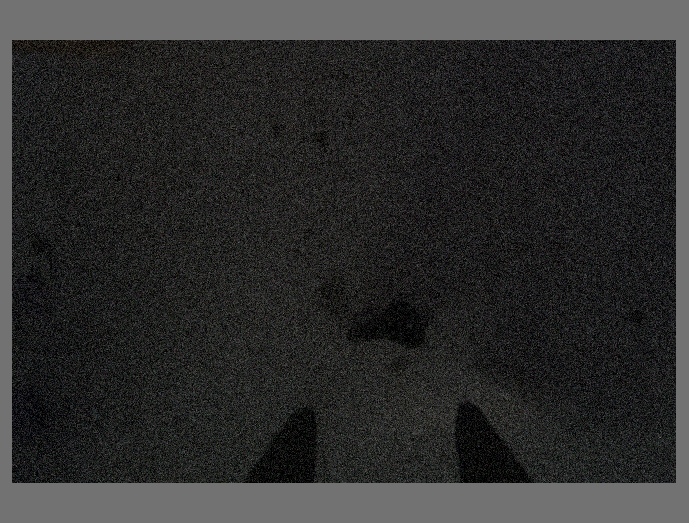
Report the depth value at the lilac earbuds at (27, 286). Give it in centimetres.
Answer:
23.7
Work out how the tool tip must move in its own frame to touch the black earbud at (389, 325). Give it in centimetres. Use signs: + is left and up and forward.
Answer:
[-0.4, +1.2, +2.7]
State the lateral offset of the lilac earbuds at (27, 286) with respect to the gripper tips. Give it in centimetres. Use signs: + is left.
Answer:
+26.8
